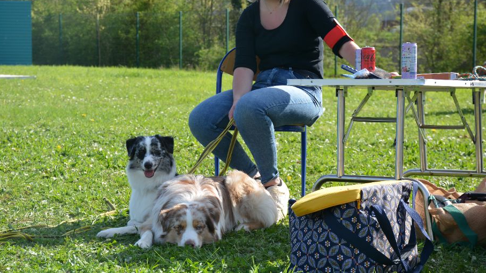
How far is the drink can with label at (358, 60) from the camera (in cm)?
331.8
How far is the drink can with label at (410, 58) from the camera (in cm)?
308.0
